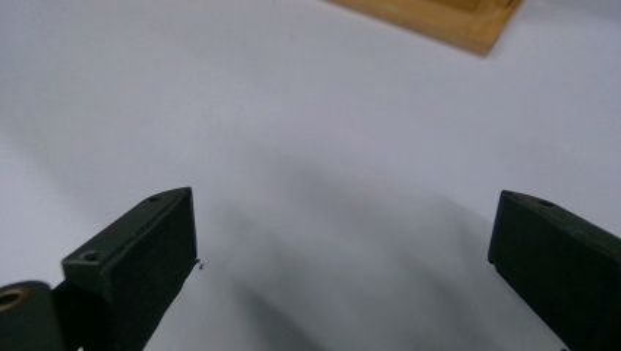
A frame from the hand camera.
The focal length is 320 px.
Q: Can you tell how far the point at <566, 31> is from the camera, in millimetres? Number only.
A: 184
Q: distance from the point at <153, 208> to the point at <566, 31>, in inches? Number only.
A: 9.2
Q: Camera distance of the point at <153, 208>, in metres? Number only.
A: 0.073
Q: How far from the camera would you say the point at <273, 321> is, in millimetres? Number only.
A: 111
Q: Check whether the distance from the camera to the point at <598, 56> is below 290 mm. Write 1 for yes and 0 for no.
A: 1
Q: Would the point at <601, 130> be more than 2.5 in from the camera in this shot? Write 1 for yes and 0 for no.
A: 1
